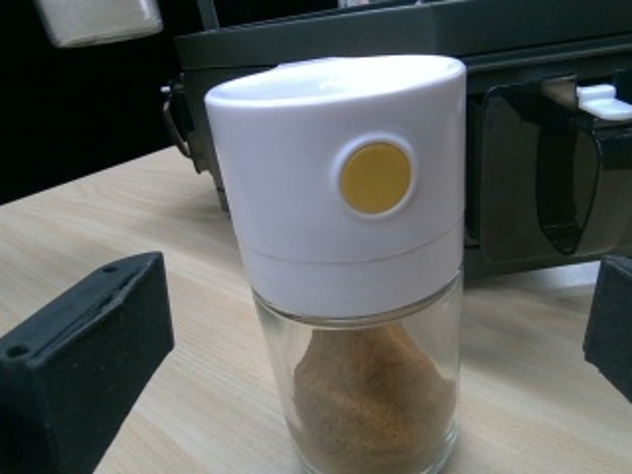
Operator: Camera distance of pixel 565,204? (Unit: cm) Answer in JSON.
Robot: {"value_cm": 16.4}
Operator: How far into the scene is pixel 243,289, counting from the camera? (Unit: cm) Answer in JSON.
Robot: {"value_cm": 25.6}
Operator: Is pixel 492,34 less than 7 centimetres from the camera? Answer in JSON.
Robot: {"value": false}
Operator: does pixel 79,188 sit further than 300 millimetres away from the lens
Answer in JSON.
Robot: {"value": true}
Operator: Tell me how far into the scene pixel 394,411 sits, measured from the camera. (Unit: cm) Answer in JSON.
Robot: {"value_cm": 11.3}
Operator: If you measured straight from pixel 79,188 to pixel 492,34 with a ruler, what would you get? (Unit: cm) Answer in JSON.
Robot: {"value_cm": 47.5}
